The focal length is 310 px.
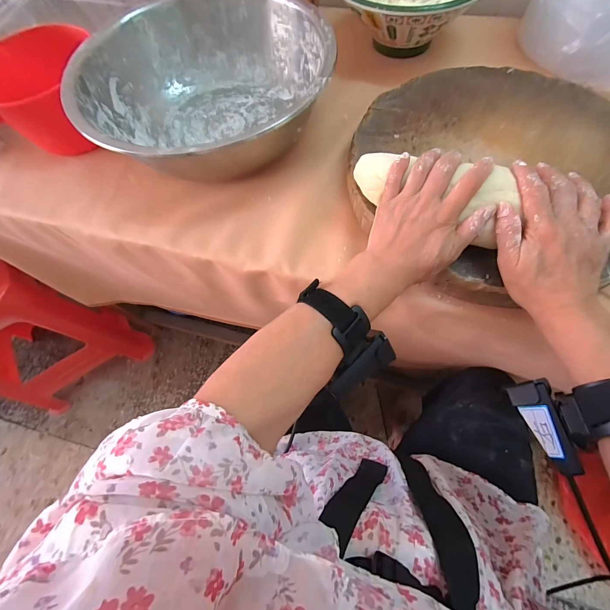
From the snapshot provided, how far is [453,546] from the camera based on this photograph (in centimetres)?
24.5

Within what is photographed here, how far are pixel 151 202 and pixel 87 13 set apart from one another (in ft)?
1.440

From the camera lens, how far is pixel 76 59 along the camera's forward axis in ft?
1.305

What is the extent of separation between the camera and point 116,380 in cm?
110.6

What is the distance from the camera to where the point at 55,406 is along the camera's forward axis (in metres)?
1.071

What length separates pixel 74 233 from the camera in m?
0.451

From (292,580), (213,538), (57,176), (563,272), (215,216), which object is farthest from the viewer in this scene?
(57,176)

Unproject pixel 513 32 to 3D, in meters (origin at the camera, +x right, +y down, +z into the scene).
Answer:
(0.357, -0.467, 0.482)

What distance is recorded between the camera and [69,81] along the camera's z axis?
0.388 meters

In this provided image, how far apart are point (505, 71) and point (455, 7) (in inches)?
4.39

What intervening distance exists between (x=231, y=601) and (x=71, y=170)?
23.40 inches

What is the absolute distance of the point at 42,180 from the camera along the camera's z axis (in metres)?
0.495

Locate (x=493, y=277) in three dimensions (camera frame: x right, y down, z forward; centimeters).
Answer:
(19.1, -2.9, 30.0)

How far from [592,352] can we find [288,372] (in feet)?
0.766

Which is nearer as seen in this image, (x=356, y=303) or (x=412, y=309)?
(x=356, y=303)

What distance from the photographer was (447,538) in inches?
9.88

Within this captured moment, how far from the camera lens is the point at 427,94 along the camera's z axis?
1.335 feet

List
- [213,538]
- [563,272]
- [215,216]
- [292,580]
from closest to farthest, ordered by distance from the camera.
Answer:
[213,538] → [292,580] → [563,272] → [215,216]

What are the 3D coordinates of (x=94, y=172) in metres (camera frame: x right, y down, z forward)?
(-0.322, -0.207, 0.485)

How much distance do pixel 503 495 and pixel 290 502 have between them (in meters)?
0.322

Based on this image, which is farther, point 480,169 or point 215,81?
point 215,81

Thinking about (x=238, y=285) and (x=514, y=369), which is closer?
(x=238, y=285)

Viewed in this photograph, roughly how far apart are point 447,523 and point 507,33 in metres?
0.723
